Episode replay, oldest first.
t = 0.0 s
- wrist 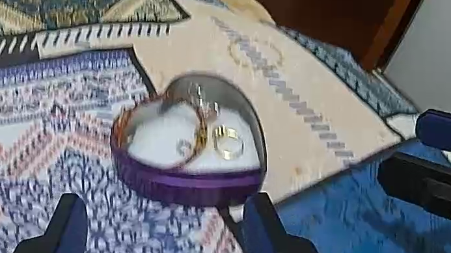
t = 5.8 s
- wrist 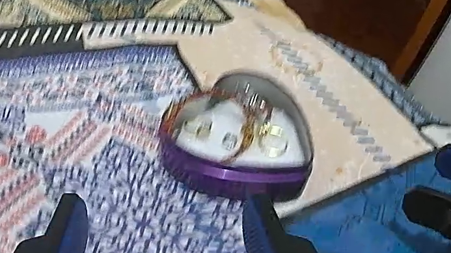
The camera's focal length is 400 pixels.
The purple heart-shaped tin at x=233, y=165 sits 227 mm from the camera.
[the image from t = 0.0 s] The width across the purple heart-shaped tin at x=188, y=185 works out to 96 mm.
